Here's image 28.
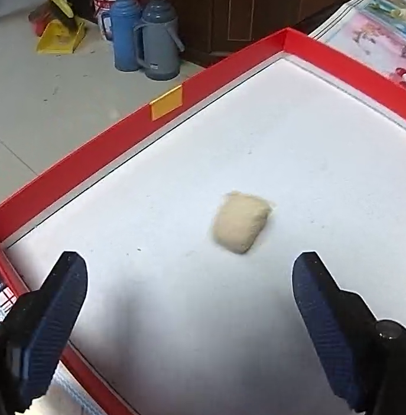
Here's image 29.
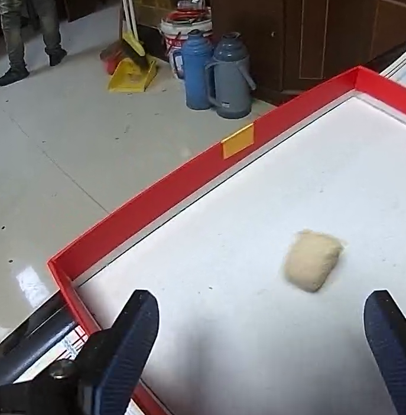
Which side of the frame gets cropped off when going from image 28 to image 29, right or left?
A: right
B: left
A
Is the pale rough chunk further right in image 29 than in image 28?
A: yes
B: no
A
